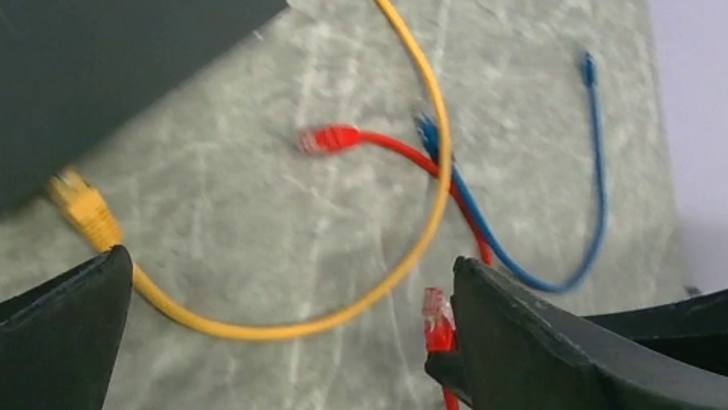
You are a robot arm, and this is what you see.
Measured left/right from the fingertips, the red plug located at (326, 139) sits 11 mm right.
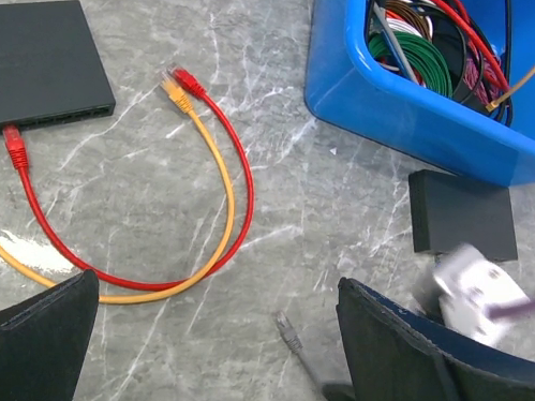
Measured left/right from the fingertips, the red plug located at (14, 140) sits 171 mm left.
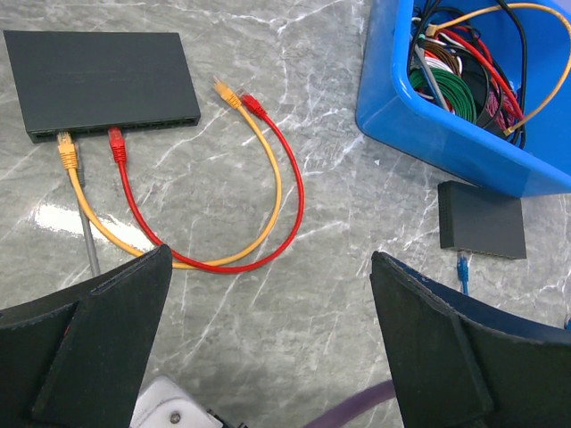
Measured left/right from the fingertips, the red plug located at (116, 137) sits 162 mm left.
